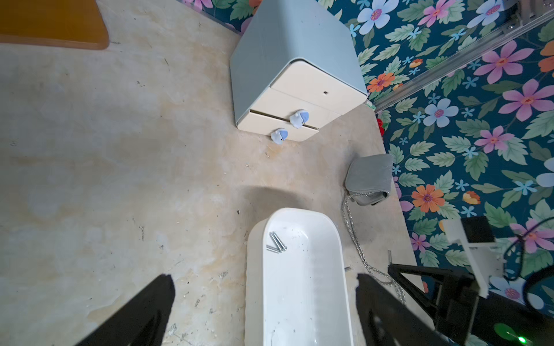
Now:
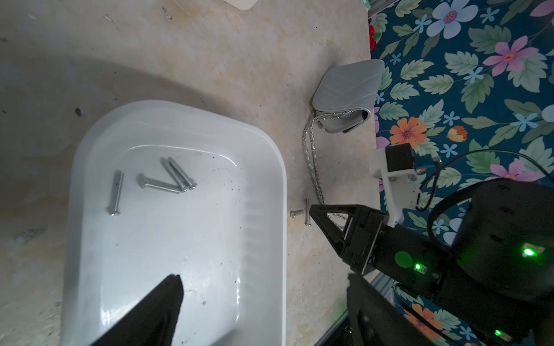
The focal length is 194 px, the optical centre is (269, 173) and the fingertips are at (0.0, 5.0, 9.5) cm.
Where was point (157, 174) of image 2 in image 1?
[269, 242]
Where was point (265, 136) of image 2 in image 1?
[327, 218]
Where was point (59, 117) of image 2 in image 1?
[232, 215]
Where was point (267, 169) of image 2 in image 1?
[327, 237]
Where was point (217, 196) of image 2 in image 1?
[296, 255]
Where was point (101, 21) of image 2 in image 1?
[244, 167]
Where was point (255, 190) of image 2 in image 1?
[318, 251]
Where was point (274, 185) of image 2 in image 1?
[333, 249]
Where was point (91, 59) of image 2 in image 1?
[242, 186]
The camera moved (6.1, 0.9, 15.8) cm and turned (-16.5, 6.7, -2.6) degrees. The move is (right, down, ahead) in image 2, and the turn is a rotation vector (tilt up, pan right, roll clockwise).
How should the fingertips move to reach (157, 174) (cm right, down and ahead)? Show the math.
Same point in image 1: (269, 242)
Lens distortion: small
With the camera's turn undone = (269, 242) rotated by (16.5, -6.7, 2.6) degrees = (245, 183)
Shift in x = 245 - 157 = 88 px
Pixels from centre = 245 - 269 = -24 px
Depth = (focal length · move right - pixels from centre · move ahead) / shift = (194 · 6.1 - (-24) · 15.8) / 88 = (1183.4 - (-379.2)) / 88 = 1562.6 / 88 = 17.8 cm
Right of the camera = (x - centre x) · depth / focal length = (157 - 269) · 17.8 / 194 = -10.3 cm
Down from the camera = (y - centre y) · depth / focal length = (174 - 173) · 17.8 / 194 = 0.1 cm
Offset = (right, down, depth) - fingertips = (-10.3, 0.1, 17.8) - (0.0, 5.0, 9.5) = (-10.3, -4.9, 8.3) cm
Would the fingertips close on that exact spot? no
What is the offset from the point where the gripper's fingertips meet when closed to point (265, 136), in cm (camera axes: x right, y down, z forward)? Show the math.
Same point in image 1: (327, 218)
Lens distortion: small
With the camera's turn undone = (327, 218) rotated by (16.5, -6.7, 2.6) degrees = (301, 163)
Shift in x = 301 - 265 = 36 px
Pixels from centre = 301 - 269 = 32 px
Depth = (focal length · move right - pixels from centre · move ahead) / shift = (194 · 6.1 - 32 · 15.8) / 36 = (1183.4 - 505.6) / 36 = 677.8 / 36 = 18.8 cm
Right of the camera ≈ -0.3 cm
Down from the camera ≈ -3.3 cm
Offset = (right, down, depth) - fingertips = (-0.3, -3.3, 18.8) - (0.0, 5.0, 9.5) = (-0.3, -8.3, 9.3) cm
Would the fingertips close on that exact spot? no
